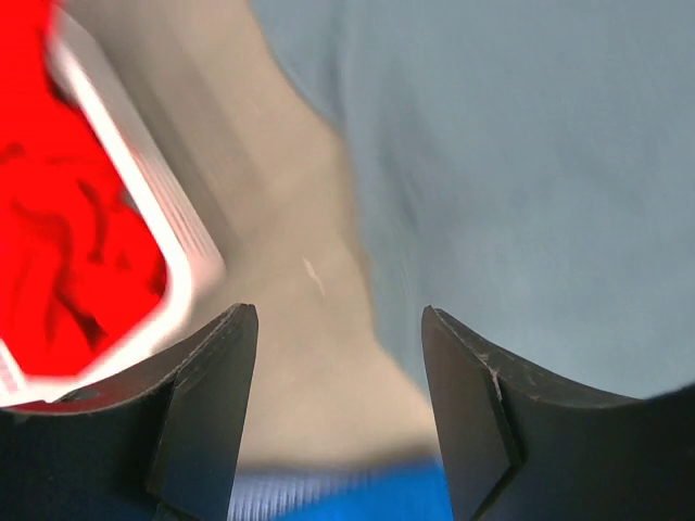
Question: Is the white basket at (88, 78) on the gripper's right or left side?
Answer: left

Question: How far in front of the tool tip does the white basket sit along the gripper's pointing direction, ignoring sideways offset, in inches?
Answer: 8.0 inches

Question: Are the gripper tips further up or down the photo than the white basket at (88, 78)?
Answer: down

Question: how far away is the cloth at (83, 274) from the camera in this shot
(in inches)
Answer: 12.4 inches

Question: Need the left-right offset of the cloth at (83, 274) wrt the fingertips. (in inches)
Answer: left: 7.6 inches

